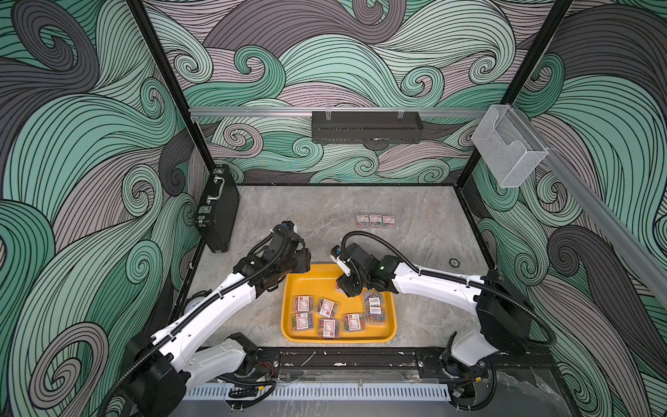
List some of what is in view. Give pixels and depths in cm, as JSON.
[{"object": "paper clip box five", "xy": [326, 308], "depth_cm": 83.1}, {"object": "paper clip box eleven", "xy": [362, 220], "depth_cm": 106.7}, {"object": "paper clip box three", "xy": [375, 220], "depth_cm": 107.4}, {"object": "paper clip box four", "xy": [302, 304], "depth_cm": 84.0}, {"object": "paper clip box eight", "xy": [354, 322], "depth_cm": 80.4}, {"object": "white slotted cable duct", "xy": [339, 392], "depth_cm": 70.6}]
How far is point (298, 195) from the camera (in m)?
1.205
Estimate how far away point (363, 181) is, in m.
1.266
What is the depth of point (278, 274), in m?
0.573
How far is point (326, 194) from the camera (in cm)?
120.4
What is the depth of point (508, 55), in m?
0.831
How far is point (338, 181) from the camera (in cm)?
127.5
